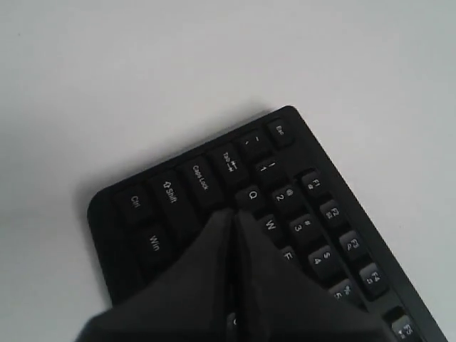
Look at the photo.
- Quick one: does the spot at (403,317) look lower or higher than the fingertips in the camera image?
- Lower
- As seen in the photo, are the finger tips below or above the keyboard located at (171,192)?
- Below
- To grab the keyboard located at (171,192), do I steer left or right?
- Left
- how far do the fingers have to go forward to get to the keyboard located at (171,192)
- 3.0 in
